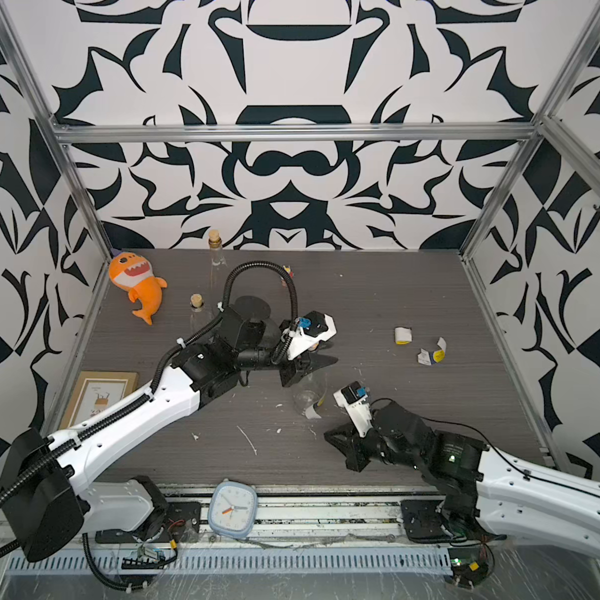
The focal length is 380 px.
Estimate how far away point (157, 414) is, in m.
0.478
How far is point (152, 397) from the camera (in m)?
0.487
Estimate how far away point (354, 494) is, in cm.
80.9
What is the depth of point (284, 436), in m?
0.871
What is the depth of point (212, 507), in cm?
74.3
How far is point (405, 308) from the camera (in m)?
1.093
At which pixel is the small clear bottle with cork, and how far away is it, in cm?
(197, 300), 76.5 cm
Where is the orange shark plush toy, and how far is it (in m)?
(142, 286), 1.061 m
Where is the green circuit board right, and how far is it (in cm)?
(469, 566), 71.9 cm
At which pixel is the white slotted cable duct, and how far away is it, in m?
(368, 561), 0.721 m
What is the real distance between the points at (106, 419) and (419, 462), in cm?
47.1
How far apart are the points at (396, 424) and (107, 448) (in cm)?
41.4
